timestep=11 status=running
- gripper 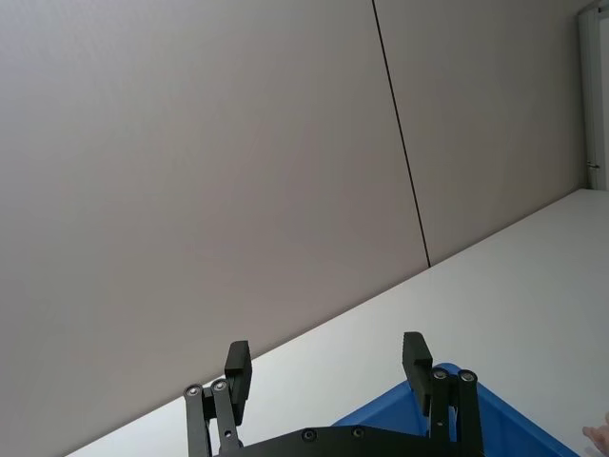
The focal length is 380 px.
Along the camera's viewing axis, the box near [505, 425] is 29.3 centimeters out.
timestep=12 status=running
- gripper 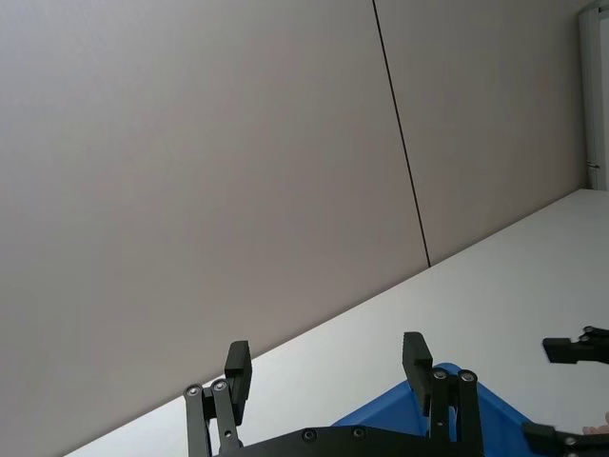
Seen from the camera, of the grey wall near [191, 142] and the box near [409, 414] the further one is the grey wall.
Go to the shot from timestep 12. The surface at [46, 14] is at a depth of 40.6 centimeters.
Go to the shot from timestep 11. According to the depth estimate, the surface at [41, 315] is 44.8 centimeters from the camera.
